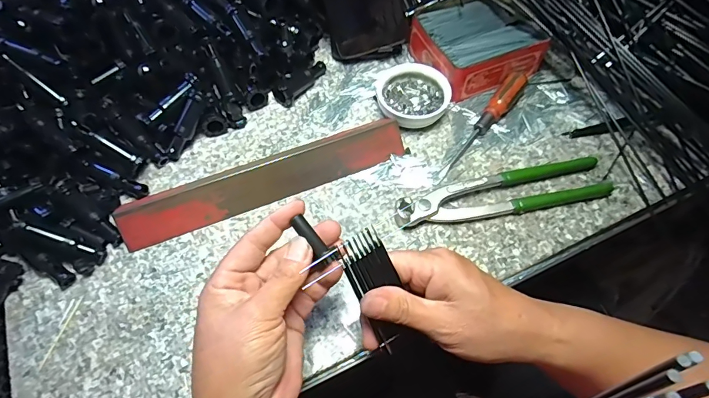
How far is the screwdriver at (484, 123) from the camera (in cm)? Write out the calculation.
Edges: (524, 73), (437, 182)
Actual size across the line of sight: about 13.6 cm
Size in the image = sqrt((524 - 437)^2 + (182 - 73)^2) = 139 px
Focal length: about 430 px
Depth = focal length * actual size / size in the image = 430 * 13.6 / 139 = 42.1 cm
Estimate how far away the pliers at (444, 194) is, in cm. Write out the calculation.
Edges: (396, 225), (609, 183)
Actual size across the line of sight: about 19.6 cm
Size in the image = sqrt((609 - 396)^2 + (225 - 183)^2) = 217 px
Depth = focal length * actual size / size in the image = 430 * 19.6 / 217 = 38.8 cm
